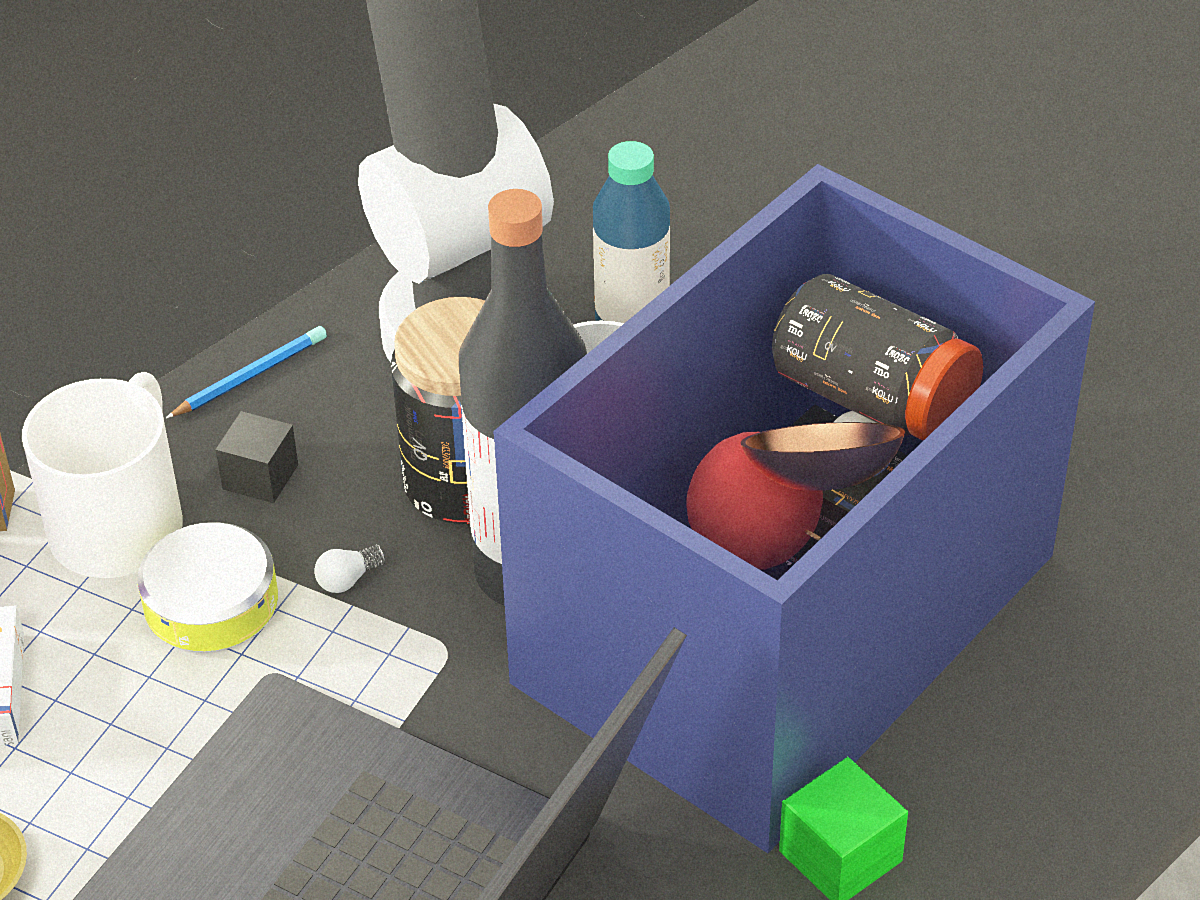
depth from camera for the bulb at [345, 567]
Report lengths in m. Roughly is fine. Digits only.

1.6

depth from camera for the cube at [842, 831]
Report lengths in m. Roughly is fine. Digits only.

1.4

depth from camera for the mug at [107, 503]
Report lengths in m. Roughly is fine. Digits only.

1.6

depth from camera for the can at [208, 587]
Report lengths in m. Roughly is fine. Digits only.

1.6

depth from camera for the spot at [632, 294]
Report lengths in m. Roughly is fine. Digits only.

1.7

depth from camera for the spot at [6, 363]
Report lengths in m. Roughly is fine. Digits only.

2.0

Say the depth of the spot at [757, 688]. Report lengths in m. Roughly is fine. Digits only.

1.4

